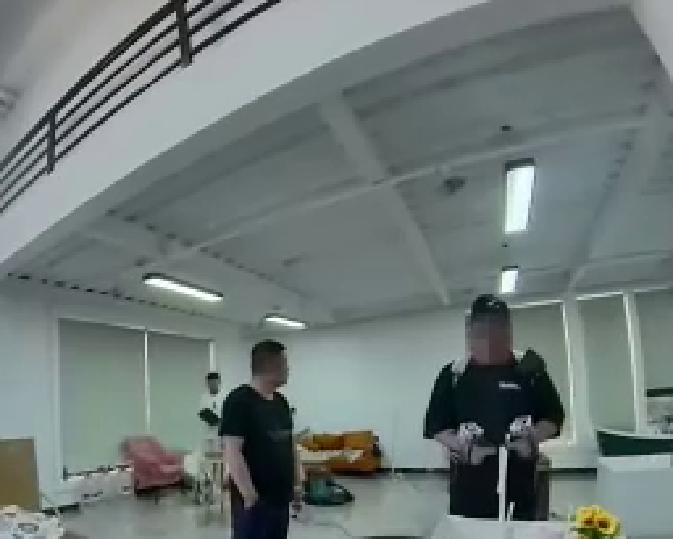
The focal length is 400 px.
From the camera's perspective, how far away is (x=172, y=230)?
332.7cm

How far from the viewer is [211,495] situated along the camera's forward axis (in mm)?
3984

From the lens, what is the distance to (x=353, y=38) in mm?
1682

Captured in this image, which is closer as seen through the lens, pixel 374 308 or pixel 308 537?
pixel 308 537

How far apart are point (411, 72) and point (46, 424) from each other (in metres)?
4.572

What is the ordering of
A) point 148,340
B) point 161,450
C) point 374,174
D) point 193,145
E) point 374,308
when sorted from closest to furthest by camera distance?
1. point 193,145
2. point 374,174
3. point 161,450
4. point 148,340
5. point 374,308

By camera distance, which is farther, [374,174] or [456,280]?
[456,280]

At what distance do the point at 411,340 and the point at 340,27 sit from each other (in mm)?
5166

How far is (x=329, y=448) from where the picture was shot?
19.464 feet

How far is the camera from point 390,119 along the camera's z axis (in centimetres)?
255.7

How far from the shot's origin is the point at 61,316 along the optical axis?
3.901m

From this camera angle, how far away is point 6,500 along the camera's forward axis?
97.11 inches

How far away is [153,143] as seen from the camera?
1.989 m

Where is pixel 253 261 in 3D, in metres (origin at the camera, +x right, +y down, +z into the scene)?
(-0.878, -0.101, 4.412)

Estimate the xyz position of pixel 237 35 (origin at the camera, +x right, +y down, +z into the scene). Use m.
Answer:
(-0.395, -1.187, 1.943)

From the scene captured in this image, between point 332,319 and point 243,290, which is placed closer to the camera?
point 243,290

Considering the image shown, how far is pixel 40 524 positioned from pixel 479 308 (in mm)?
2134

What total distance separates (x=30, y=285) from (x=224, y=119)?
11.279 ft

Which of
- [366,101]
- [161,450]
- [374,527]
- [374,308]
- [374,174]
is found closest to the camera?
[366,101]

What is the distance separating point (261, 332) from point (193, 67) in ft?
18.204

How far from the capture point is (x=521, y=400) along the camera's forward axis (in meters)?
1.762

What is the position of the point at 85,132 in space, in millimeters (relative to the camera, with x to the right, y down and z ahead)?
(-1696, -1108, 2531)

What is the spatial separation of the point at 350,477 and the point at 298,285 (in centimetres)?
281.7
